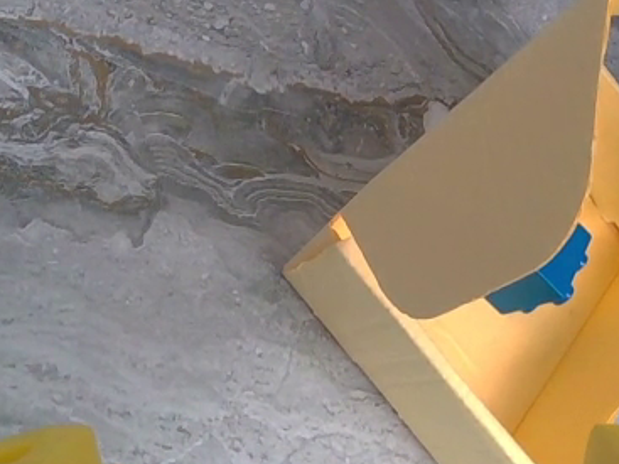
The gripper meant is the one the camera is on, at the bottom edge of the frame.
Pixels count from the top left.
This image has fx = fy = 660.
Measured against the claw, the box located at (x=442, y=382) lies right.
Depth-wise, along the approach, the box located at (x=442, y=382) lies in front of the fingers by 0.077 metres.
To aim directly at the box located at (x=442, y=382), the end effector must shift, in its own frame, down.
